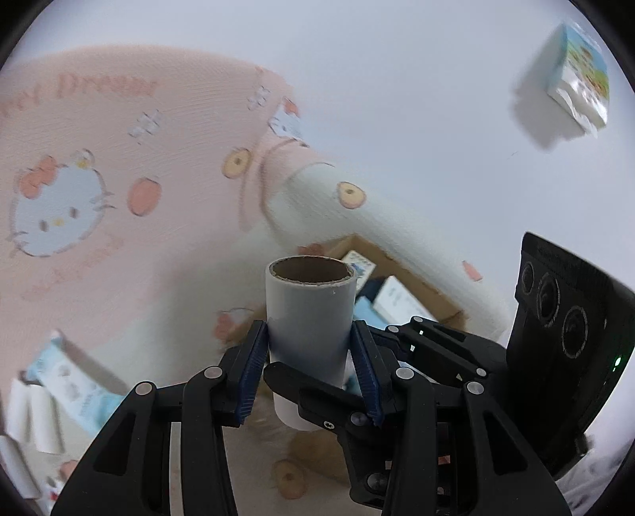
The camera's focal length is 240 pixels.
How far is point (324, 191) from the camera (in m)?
0.433
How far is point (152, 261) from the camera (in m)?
0.377
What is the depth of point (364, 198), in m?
0.421
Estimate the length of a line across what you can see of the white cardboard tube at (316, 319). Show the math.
Actual size ≈ 4.0 cm
Opposite edges: (267, 313), (350, 324)
Size in pixels = sqrt((350 - 267)^2 + (324 - 313)^2) = 84 px
